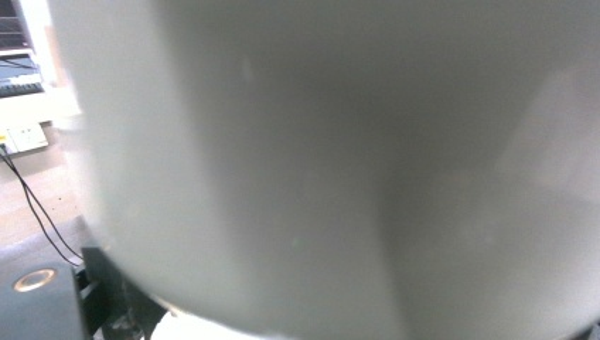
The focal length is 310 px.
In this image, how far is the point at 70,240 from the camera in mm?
1355

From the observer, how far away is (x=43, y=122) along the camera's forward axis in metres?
1.13

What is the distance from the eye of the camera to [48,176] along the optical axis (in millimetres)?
1206

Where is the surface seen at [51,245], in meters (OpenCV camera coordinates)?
(-1.049, 0.318, 1.285)

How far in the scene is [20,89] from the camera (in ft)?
4.05

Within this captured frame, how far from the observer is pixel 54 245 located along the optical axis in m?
1.29

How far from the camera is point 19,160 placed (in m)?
1.11

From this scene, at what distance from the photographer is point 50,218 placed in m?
1.25

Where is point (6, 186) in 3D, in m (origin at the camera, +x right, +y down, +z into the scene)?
(-1.042, 0.057, 1.082)

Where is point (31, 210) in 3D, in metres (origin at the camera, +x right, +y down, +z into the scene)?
(-1.035, 0.154, 1.175)

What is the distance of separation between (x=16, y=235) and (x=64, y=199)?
0.20 meters

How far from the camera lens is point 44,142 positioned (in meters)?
1.15

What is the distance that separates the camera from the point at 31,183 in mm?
1165

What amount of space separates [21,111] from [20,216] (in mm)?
393
